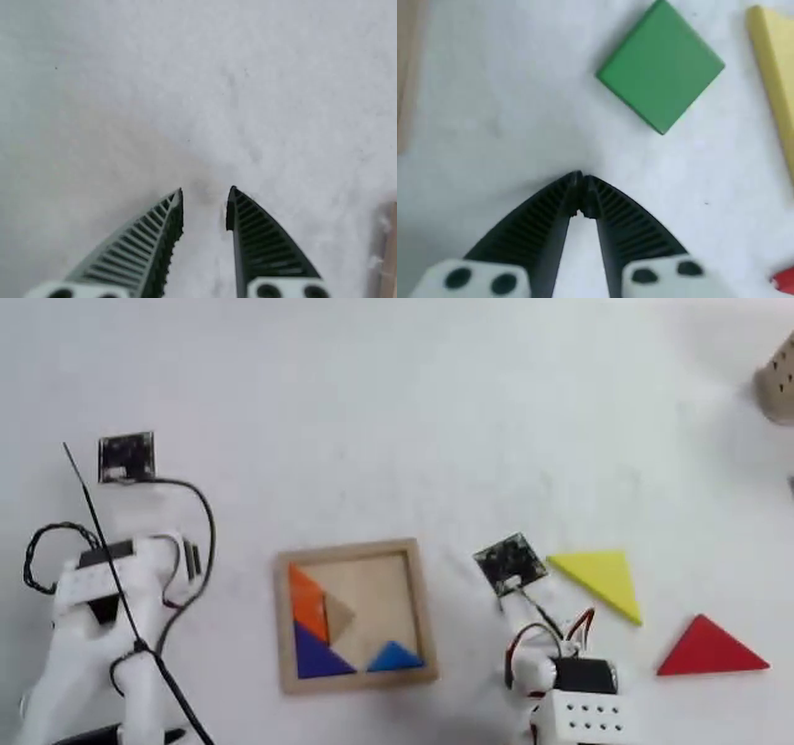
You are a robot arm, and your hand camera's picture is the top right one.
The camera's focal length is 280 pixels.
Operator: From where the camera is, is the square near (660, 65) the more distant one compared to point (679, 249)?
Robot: yes
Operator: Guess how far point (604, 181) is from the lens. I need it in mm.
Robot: 119 mm
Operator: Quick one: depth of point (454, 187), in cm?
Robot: 11.9 cm
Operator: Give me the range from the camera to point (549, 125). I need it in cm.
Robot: 11.9 cm
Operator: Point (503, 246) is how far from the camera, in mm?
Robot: 88 mm
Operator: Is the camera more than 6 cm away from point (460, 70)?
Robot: yes
